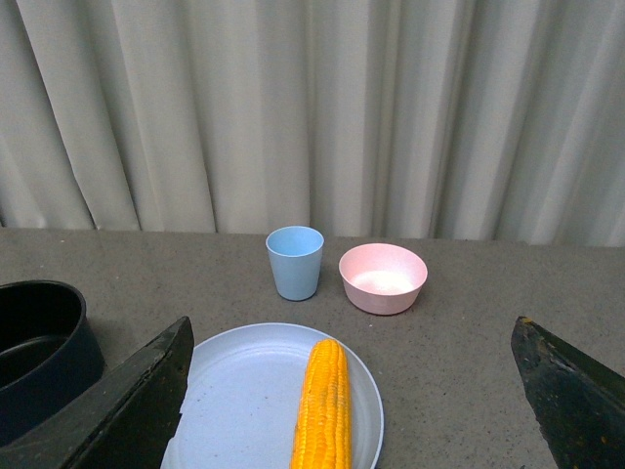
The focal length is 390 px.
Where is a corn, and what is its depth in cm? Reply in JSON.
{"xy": [322, 445], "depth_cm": 31.0}
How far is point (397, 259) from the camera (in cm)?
58.1
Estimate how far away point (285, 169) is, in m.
0.645
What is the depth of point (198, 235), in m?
0.711
